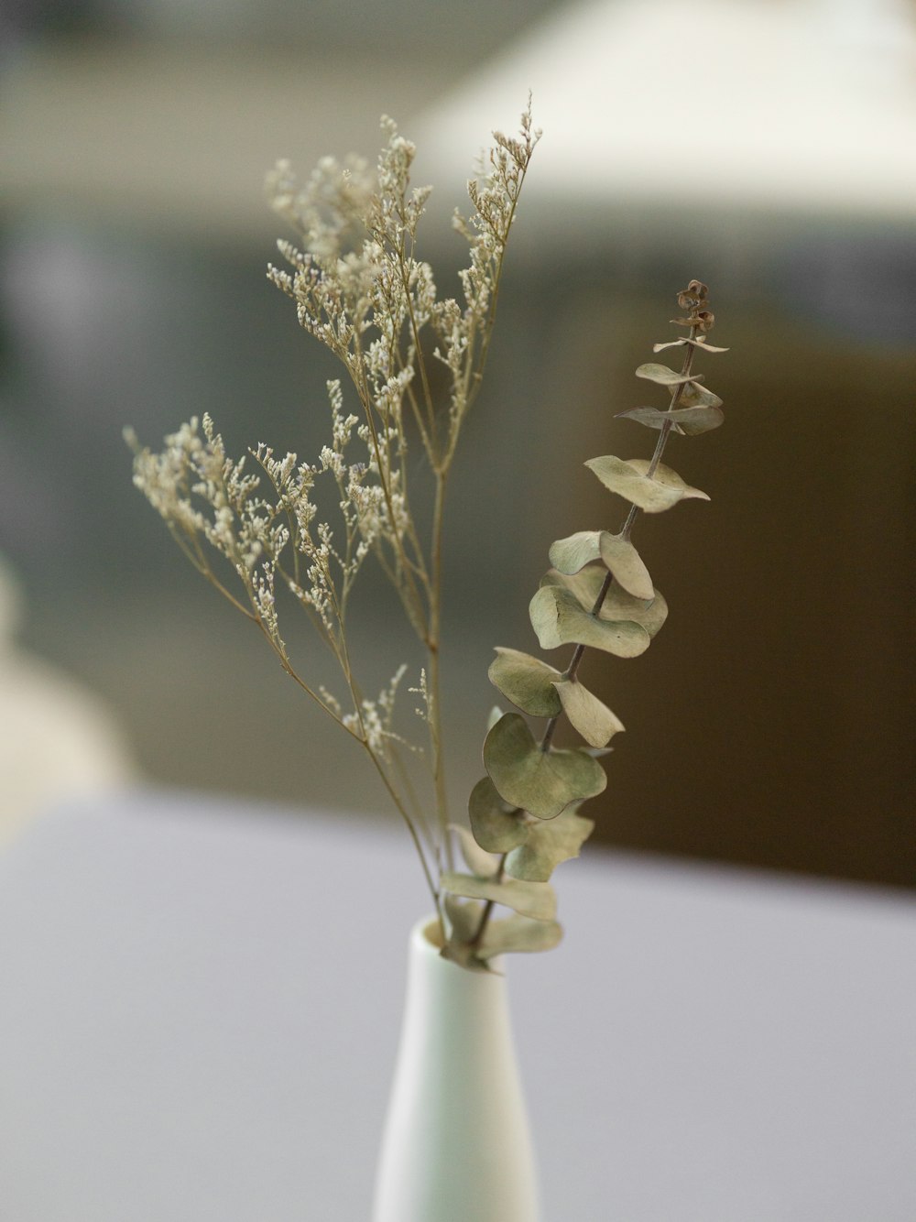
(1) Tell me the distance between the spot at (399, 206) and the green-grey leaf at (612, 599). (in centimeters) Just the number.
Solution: 12.2
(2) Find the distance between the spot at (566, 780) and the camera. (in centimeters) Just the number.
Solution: 61.0
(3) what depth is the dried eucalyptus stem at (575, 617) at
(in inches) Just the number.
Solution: 23.5
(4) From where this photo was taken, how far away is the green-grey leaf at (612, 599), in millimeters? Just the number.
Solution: 605
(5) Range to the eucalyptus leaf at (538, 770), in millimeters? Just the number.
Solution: 610
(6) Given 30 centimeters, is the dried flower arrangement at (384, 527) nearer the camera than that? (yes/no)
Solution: no
